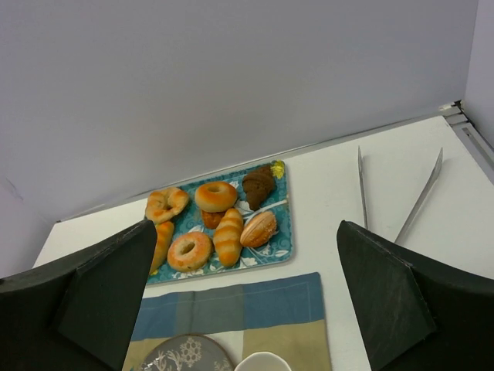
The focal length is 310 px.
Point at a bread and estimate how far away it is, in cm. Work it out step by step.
Pixel: (228, 231)
Opposite edges: (213, 236), (239, 238)
Span in pixels = √((239 − 213)² + (238 − 236)²) = 26 px
Actual span ≈ 5.4 cm
Depth = focal length × actual span / span in pixels = 310 × 5.4 / 26 = 64.4 cm
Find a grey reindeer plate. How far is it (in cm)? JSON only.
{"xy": [184, 352], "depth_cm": 50.5}
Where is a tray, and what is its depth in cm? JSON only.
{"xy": [276, 251], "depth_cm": 57.4}
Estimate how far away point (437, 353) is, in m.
0.070
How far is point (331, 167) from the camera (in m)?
0.659
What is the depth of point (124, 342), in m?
0.114
